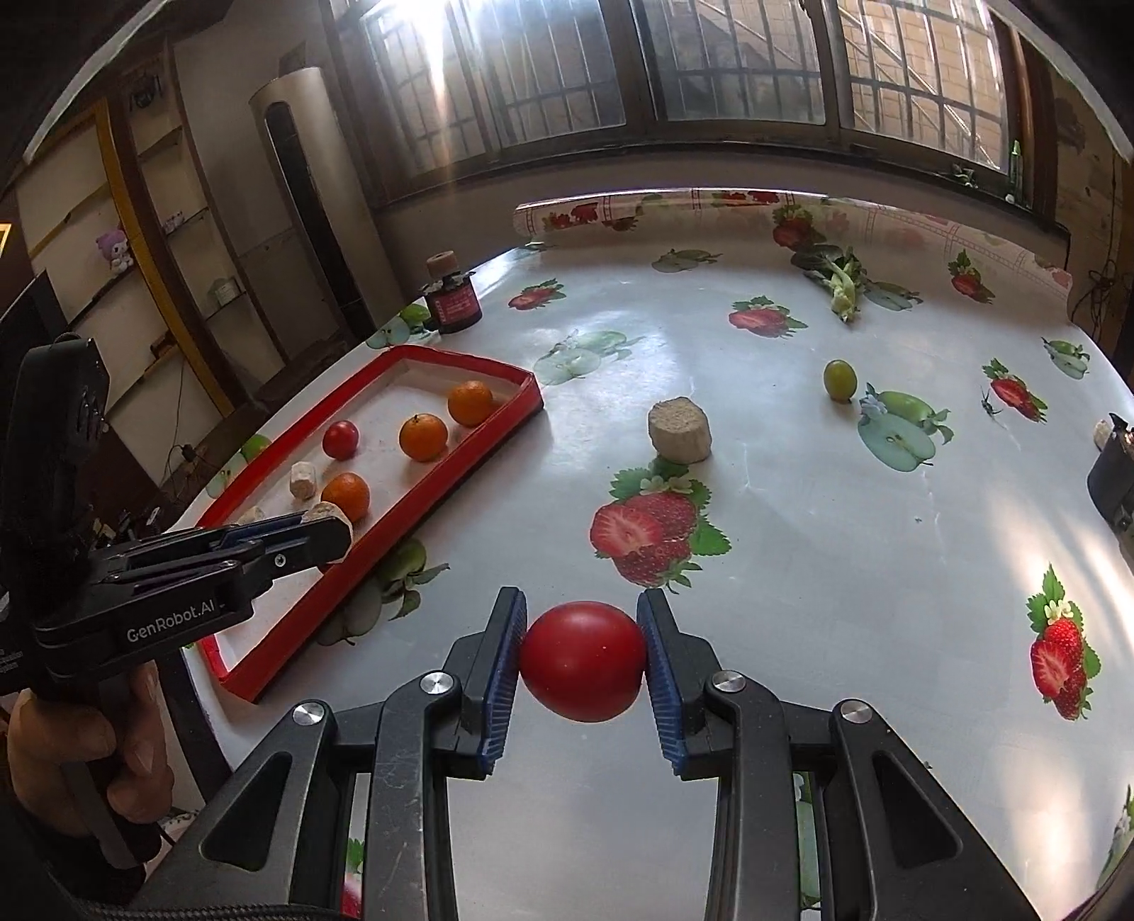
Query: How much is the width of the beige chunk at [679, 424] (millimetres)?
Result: ~35 millimetres
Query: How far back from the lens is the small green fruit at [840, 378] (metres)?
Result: ~0.255 metres
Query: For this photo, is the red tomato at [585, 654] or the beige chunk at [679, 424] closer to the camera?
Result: the red tomato
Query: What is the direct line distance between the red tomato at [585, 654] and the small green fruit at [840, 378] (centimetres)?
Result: ~26.6 centimetres
